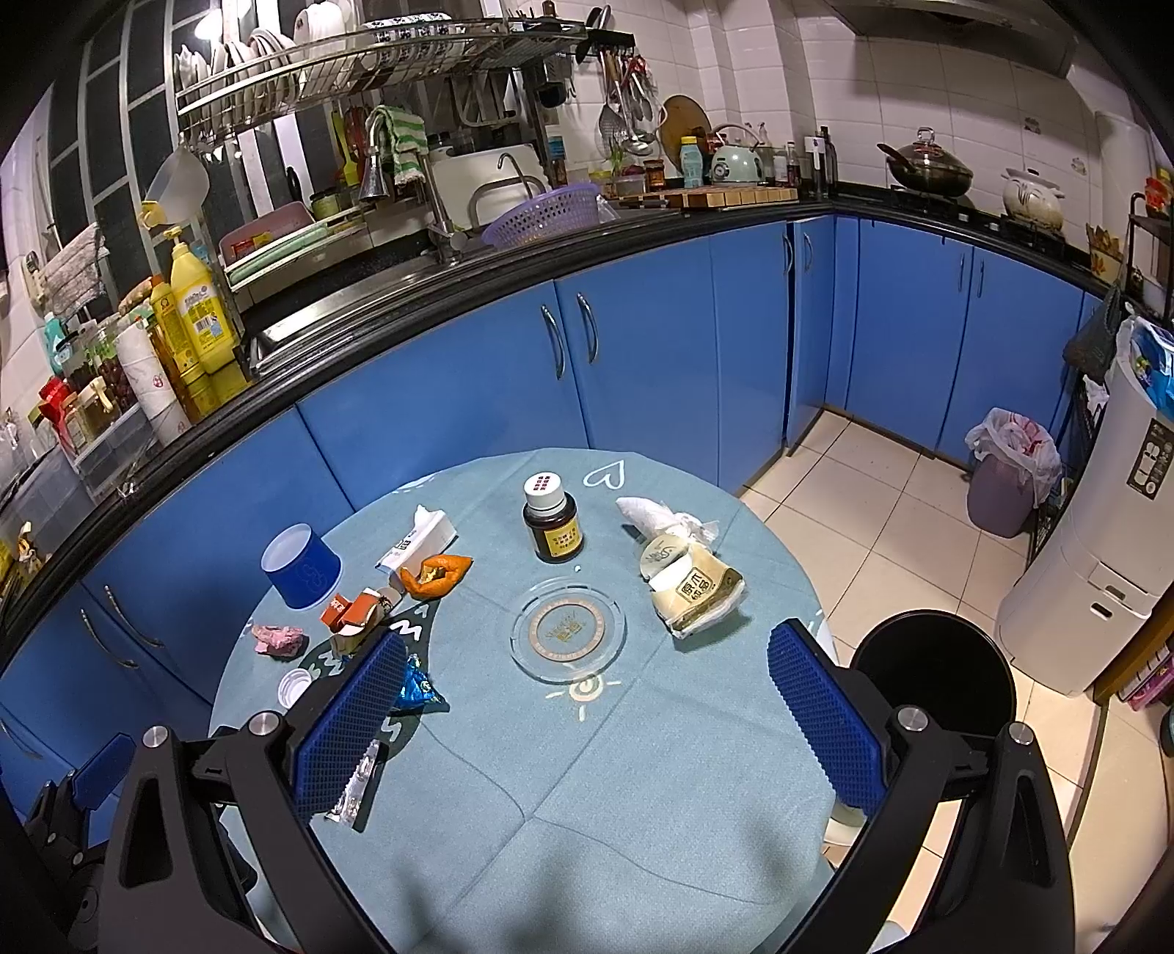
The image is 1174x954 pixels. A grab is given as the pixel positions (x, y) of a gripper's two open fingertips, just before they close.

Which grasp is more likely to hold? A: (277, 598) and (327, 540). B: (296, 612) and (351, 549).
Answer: A

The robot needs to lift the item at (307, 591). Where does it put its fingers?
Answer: [[272, 594], [332, 541]]

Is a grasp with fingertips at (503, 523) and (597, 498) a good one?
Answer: Yes

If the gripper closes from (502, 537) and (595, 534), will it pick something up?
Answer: No

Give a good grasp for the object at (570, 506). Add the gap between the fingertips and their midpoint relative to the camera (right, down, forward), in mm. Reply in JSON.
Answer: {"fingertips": [[505, 517], [600, 513]], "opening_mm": 82, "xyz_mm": [-29, 13, 369]}

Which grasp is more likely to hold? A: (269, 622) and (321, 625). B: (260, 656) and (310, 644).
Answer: B

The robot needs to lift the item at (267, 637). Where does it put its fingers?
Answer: [[266, 669], [299, 620]]

